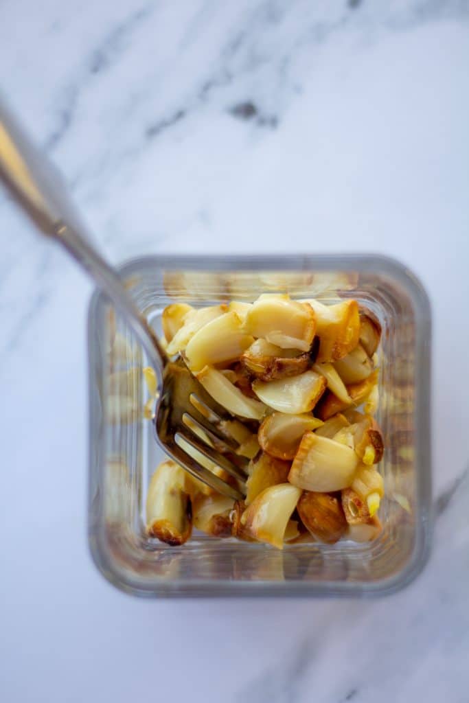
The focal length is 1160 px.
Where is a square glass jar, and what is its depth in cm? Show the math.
Pixel: (141, 451)
Endpoints: (90, 550), (428, 316)
Size in the image = sqrt((428 - 90)**2 + (550 - 316)**2) = 411 px
Real size ~ 12.7 cm
Depth = focal length * real size / size in the image = 1160 * 12.7 / 411 = 35.8 cm
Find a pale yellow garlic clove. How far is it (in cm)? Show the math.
Pixel: (168, 504)
Endpoints: (167, 461), (171, 544)
Size in the image = sqrt((171 - 167)**2 + (544 - 461)**2) = 83 px
Real size ~ 2.7 cm
Depth = focal length * real size / size in the image = 1160 * 2.7 / 83 = 37.7 cm
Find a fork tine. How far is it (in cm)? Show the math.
Pixel: (203, 473)
Endpoints: (168, 447), (242, 499)
Size in the image = sqrt((242 - 168)**2 + (499 - 447)**2) = 90 px
Real size ~ 2.8 cm
Depth = focal length * real size / size in the image = 1160 * 2.8 / 90 = 36.1 cm
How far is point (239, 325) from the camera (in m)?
0.353
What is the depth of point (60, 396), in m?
0.414
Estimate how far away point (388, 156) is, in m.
0.410
